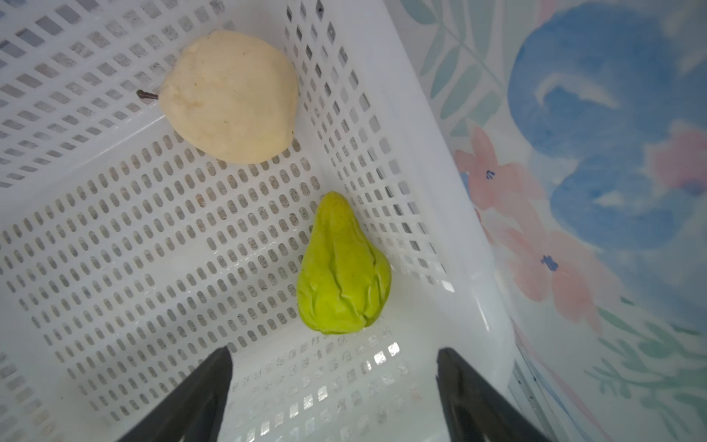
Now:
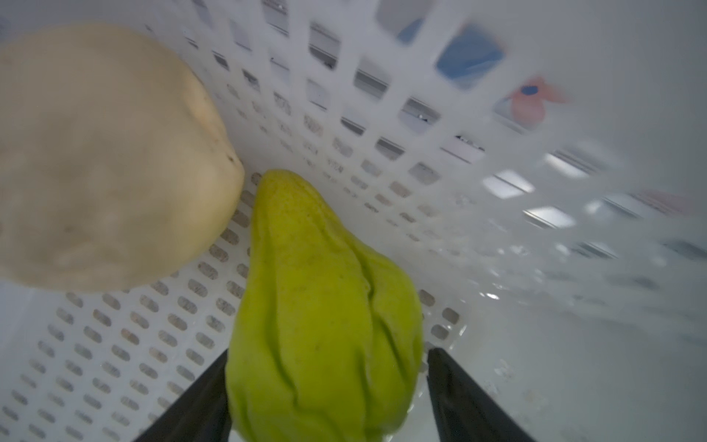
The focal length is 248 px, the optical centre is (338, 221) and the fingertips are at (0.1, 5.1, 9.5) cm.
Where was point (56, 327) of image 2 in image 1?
[159, 145]
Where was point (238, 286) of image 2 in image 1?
[265, 187]
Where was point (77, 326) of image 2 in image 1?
[172, 152]
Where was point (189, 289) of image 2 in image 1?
[237, 173]
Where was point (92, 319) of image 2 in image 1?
[183, 152]
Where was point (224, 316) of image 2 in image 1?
[249, 199]
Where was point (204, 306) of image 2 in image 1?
[241, 187]
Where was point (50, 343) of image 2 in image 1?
[150, 152]
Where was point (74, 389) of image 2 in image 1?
[150, 185]
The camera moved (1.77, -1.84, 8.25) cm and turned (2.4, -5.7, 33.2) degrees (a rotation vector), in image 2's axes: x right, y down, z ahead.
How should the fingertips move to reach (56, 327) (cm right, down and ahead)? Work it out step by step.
Match in image 1: (159, 145)
Lens distortion: small
Corrected for the turn = (159, 145) rotated by (-2.4, 5.7, -33.2) degrees = (185, 256)
Parallax in x = 185 - 56 = 129 px
Pixels from centre = 185 - 338 = -153 px
Depth = (focal length × move right - pixels from centre × move ahead) / parallax = (248 × 1.77 - (-153) × 8.25) / 129 = (438.96 - (-1262.25)) / 129 = 1701.21 / 129 = 13.2 cm
Right of the camera ≈ -15.1 cm
Down from the camera ≈ 5.3 cm
From the fingertips = (right, down, depth) - fingertips = (-15.1, 5.3, 13.2) - (0.1, 5.1, 9.5) = (-15.2, 0.2, 3.7) cm
If I closed now, would that point be between the fingertips? no
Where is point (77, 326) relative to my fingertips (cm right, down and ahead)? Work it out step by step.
Match in image 1: (172, 152)
Lens distortion: small
Corrected for the turn = (172, 152) rotated by (-2.4, 5.7, -33.2) degrees = (198, 255)
Parallax in x = 198 - 77 = 121 px
Pixels from centre = 198 - 338 = -140 px
Depth = (focal length × move right - pixels from centre × move ahead) / parallax = (248 × 1.77 - (-140) × 8.25) / 121 = (438.96 - (-1155)) / 121 = 1593.96 / 121 = 13.2 cm
Right of the camera ≈ -13.9 cm
Down from the camera ≈ 5.3 cm
From the fingertips = (right, down, depth) - fingertips = (-13.9, 5.3, 13.2) - (0.1, 5.1, 9.5) = (-14.0, 0.2, 3.7) cm
If I closed now, would that point be between the fingertips? no
